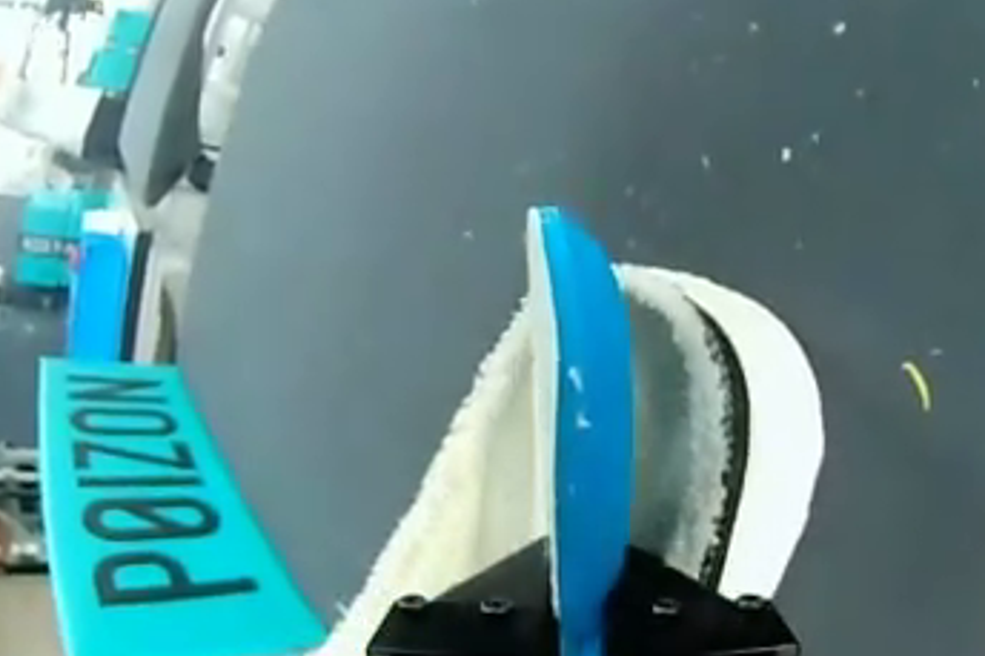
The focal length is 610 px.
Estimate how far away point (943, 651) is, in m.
0.117
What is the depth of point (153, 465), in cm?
36.4
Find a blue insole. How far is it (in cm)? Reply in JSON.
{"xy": [582, 445], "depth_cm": 9.3}
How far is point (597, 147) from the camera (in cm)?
20.2
